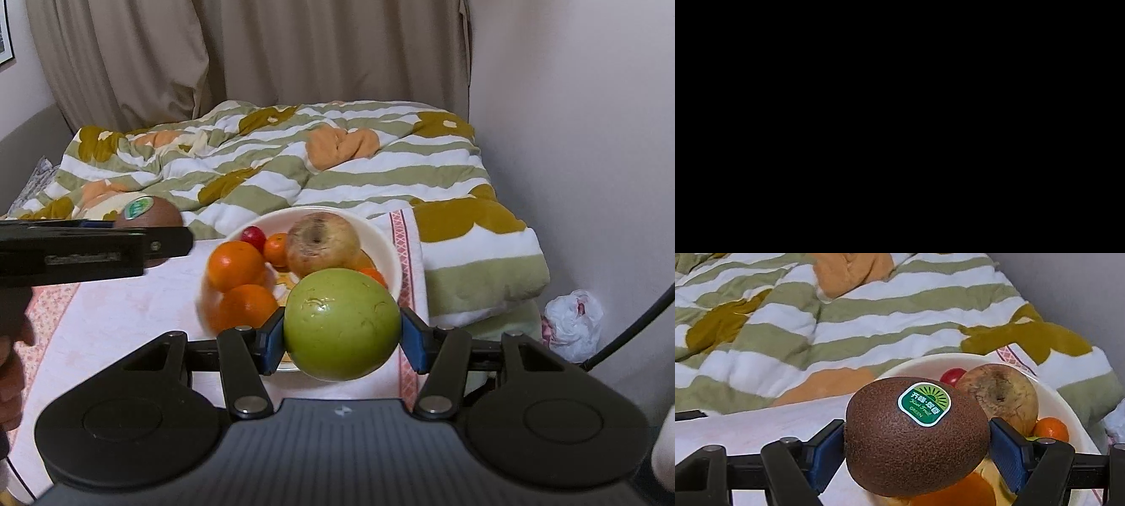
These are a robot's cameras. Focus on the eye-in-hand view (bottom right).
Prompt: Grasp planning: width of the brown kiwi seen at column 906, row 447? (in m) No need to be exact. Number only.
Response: 0.06

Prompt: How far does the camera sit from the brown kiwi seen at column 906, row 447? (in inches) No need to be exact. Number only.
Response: 5

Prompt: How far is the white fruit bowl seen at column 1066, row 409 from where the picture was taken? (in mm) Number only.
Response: 296

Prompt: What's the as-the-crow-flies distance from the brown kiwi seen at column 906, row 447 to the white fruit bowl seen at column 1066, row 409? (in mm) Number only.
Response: 221

